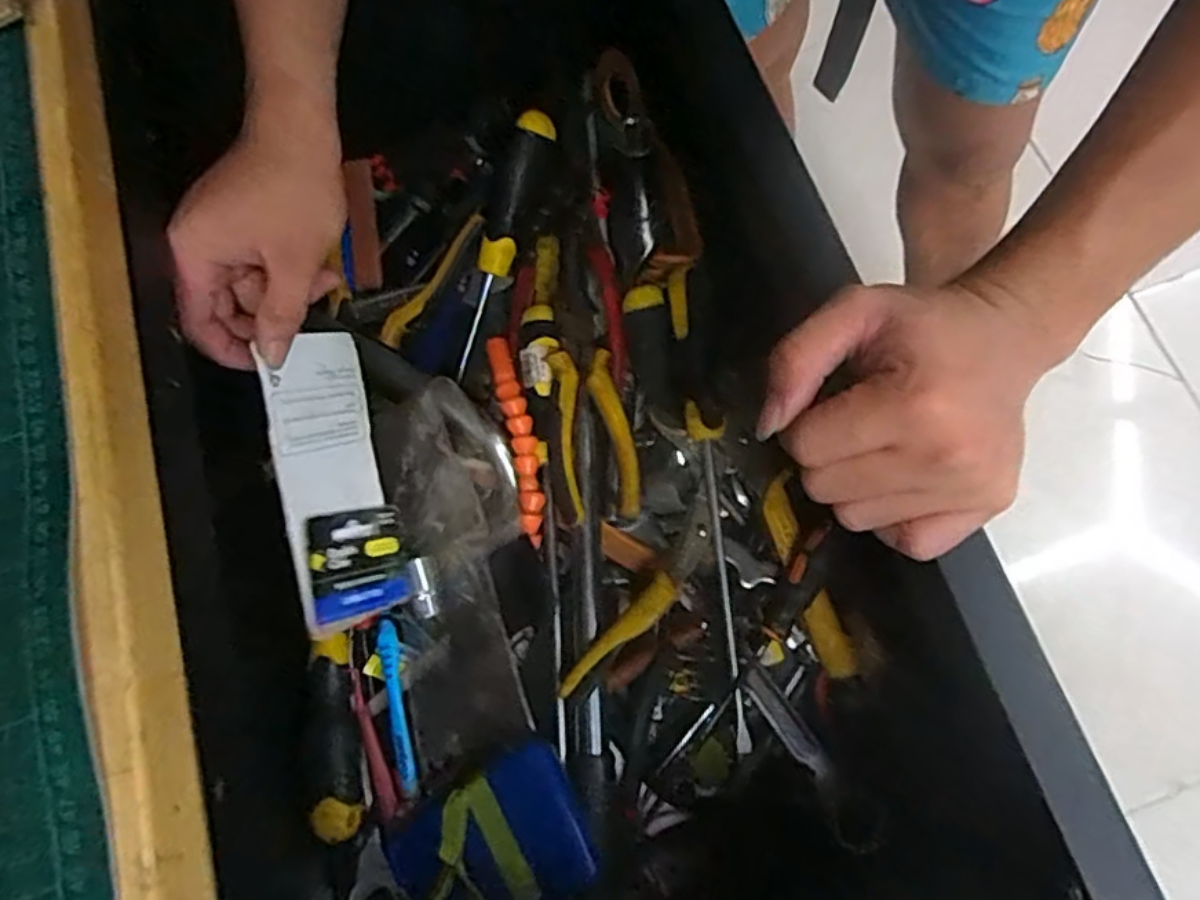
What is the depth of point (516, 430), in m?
0.49
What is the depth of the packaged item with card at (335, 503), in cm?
44.7
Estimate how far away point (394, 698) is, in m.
0.49
